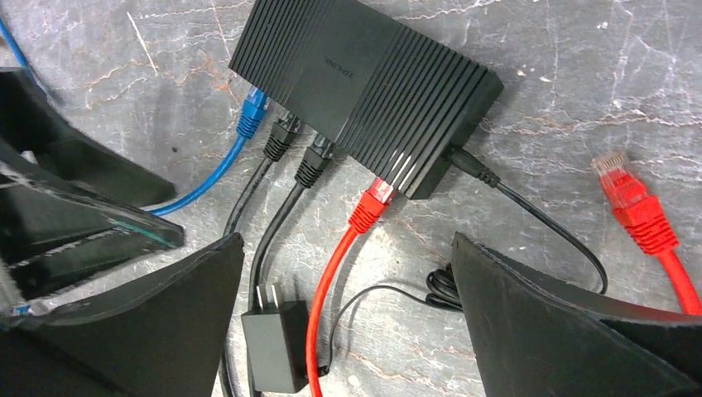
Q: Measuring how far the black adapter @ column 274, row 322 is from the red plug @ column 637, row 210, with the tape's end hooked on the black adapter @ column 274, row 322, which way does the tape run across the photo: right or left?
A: right
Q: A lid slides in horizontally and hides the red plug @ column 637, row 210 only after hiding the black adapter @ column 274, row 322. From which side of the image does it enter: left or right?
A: left
